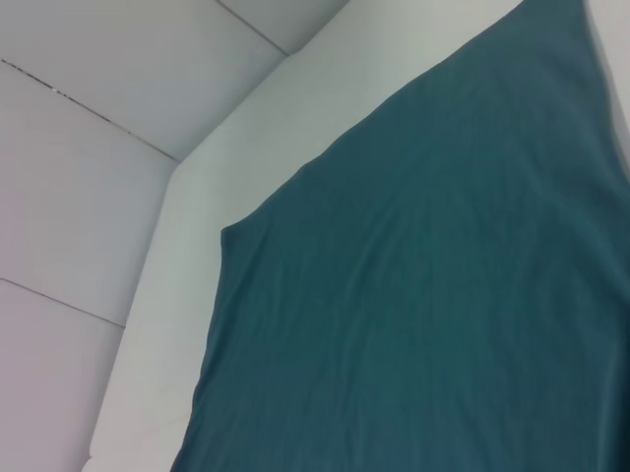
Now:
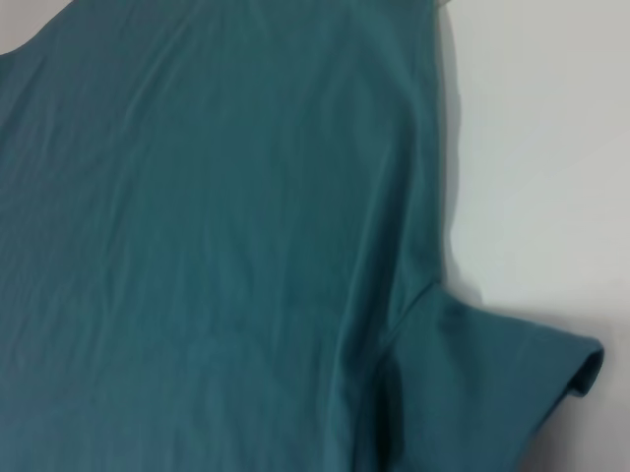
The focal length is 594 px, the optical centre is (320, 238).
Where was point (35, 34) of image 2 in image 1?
[257, 205]
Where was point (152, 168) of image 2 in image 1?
[377, 339]
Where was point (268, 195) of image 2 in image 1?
[495, 379]
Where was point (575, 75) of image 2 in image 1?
out of view
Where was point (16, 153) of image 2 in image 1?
[250, 313]
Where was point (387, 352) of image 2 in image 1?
out of view
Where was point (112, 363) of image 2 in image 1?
out of view
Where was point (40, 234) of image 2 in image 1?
[280, 392]
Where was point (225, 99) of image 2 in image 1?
[441, 280]
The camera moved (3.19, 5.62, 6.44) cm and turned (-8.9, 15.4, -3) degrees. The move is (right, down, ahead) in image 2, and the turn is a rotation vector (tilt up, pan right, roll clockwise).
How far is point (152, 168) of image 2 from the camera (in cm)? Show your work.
Same point in image 1: (377, 339)
Lens distortion: small
With the camera's turn undone = (377, 339) rotated by (8.9, -15.4, 3) degrees = (213, 244)
Shift in y = 244 - 168 = 76 px
Pixels from centre = 244 - 238 = 6 px
Depth = (focal length * move down - pixels from centre * move ahead) / shift = (594 * 5.62 - 6 * 6.44) / 76 = (3338.28 - 38.64) / 76 = 3299.64 / 76 = 43.4 cm
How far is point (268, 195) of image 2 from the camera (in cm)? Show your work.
Same point in image 1: (495, 379)
Lens distortion: small
With the camera's turn undone = (495, 379) rotated by (8.9, -15.4, 3) degrees = (323, 285)
Shift in y = 285 - 195 = 90 px
Pixels from centre = 285 - 238 = 47 px
Depth = (focal length * move down - pixels from centre * move ahead) / shift = (594 * 5.62 - 47 * 6.44) / 90 = (3338.28 - 302.68) / 90 = 3035.6 / 90 = 33.7 cm
